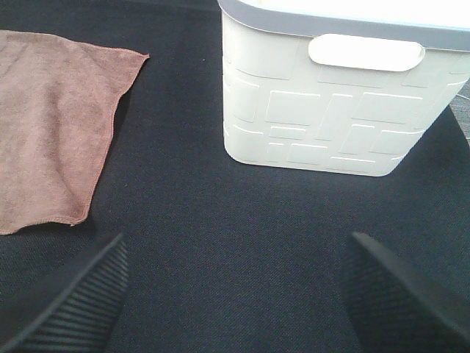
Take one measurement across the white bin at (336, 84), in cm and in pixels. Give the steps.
True size ≈ 20.4 cm
Edge pixels: (223, 87), (460, 87)
Size in the image = 460 - 223 = 237 px
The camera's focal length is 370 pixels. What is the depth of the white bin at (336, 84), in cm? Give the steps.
Distance = focal length * true size / size in the image = 370 * 20.4 / 237 = 31.8 cm
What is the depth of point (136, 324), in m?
0.306
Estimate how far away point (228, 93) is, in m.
0.352
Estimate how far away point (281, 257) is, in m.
0.353
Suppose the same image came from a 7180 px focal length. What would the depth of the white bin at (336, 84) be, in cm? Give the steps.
Distance = focal length * true size / size in the image = 7180 * 20.4 / 237 = 618.0 cm
